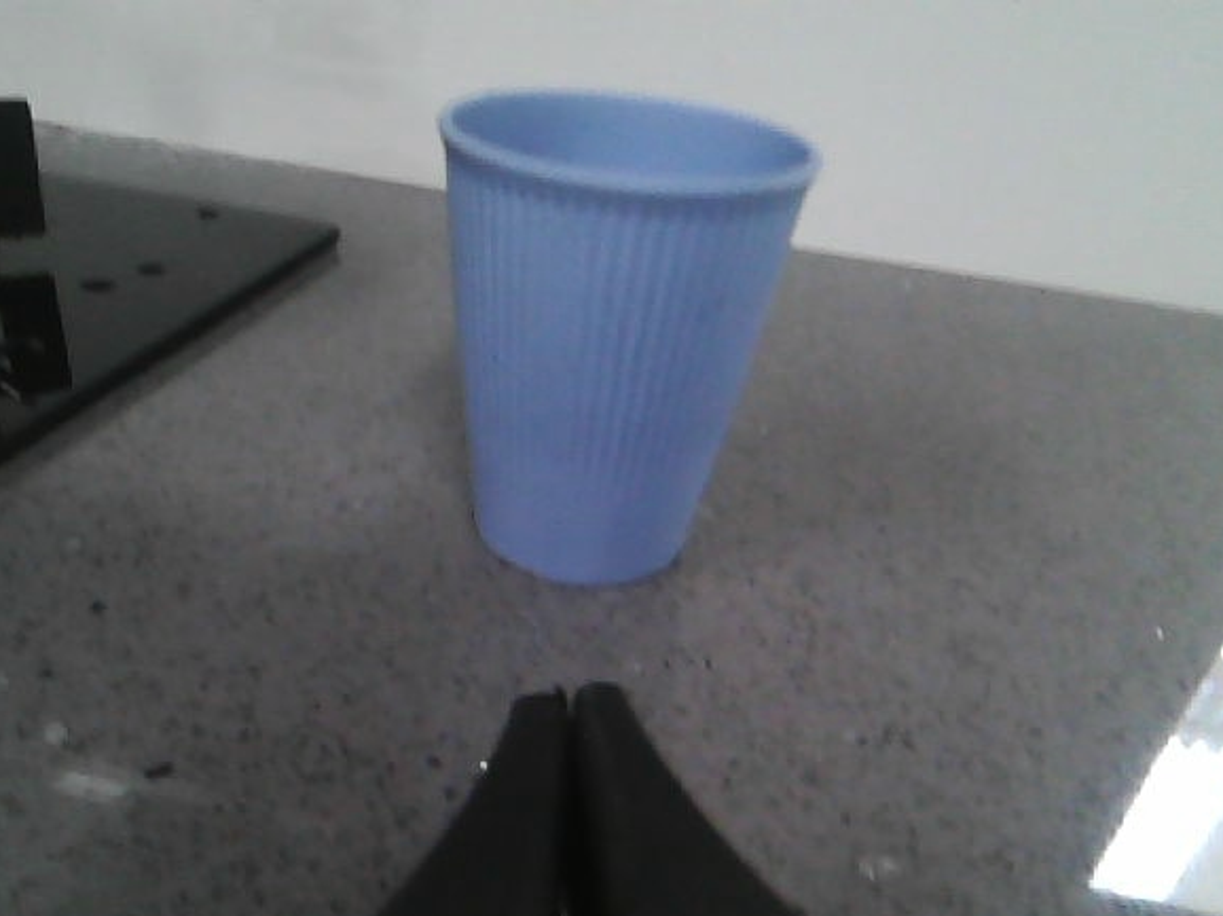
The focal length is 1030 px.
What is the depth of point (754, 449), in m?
0.33
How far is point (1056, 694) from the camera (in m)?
0.24
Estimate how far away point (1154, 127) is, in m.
0.44
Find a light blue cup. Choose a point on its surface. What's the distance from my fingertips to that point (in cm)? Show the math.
Where the fingertips would meet: pixel (581, 767), depth ≈ 11.7 cm
Light blue cup: pixel (621, 223), depth ≈ 18.8 cm
Ahead = object depth − fingertip depth = 18.8 − 11.7 = 7.1 cm
Right of the fingertips ≈ 0.8 cm
Down from the fingertips ≈ -8.0 cm
Total distance = √(ahead² + right² + down²) = √(7.1² + 0.8² + (-8.0)²) = 10.7 cm
